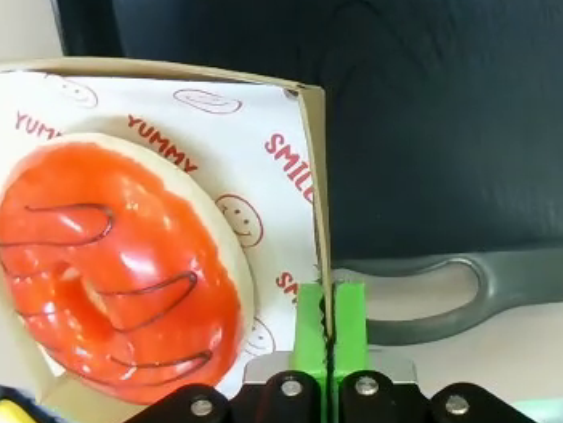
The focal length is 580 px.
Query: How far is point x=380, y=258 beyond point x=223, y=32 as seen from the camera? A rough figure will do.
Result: 5 centimeters
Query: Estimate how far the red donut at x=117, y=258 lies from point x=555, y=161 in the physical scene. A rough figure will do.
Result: 22 centimeters
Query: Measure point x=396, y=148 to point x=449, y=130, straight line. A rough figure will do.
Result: 3 centimeters
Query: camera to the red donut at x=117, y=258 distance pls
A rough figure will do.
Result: 15 centimeters
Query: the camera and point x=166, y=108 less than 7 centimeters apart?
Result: no
